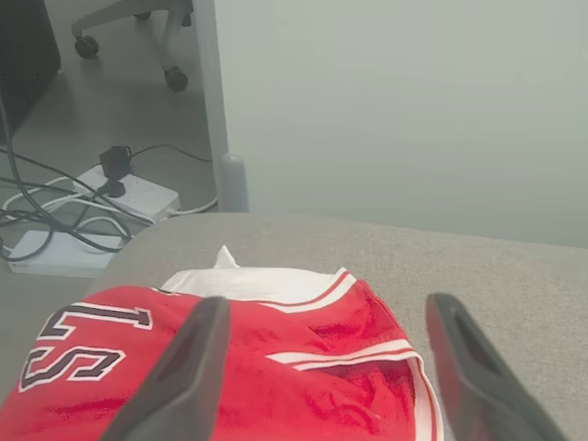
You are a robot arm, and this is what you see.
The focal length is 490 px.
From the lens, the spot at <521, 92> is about 647 mm away.
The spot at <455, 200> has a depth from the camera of 775 mm.
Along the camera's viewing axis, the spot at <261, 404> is 233 mm out.
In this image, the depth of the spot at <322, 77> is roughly 710 mm.
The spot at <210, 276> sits 356 mm from the camera.
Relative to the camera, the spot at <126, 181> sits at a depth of 1200 mm.
